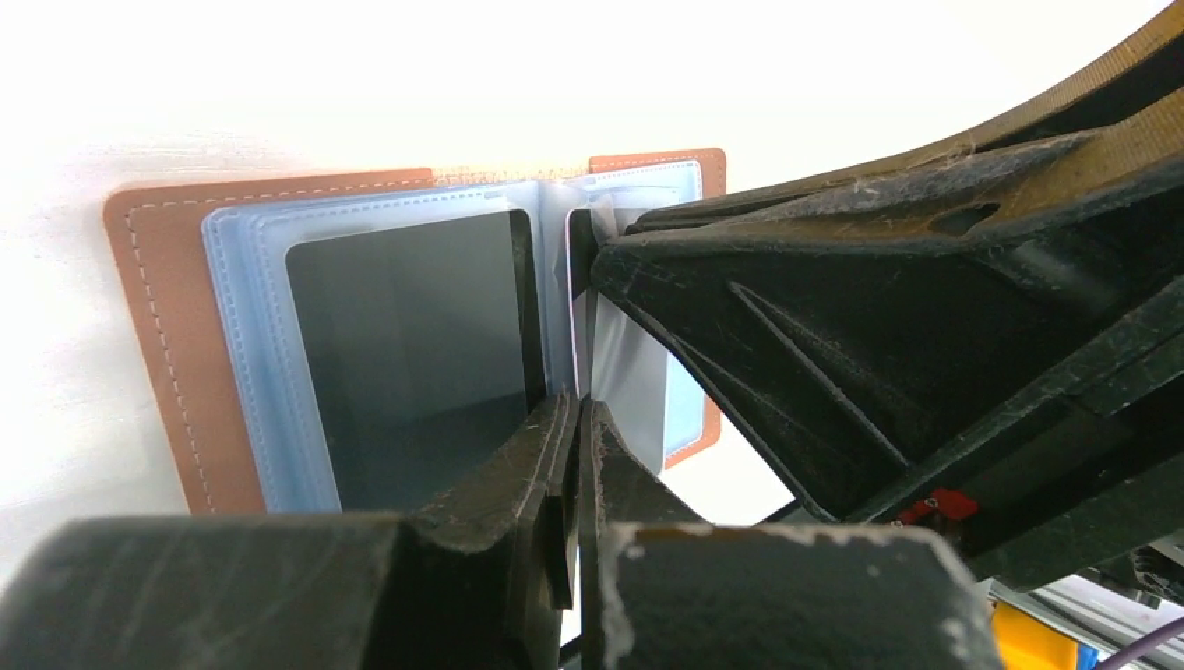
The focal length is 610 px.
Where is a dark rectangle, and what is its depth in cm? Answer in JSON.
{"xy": [416, 296], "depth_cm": 13.1}
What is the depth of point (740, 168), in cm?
20.3
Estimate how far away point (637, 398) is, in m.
0.184
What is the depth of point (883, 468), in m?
0.114
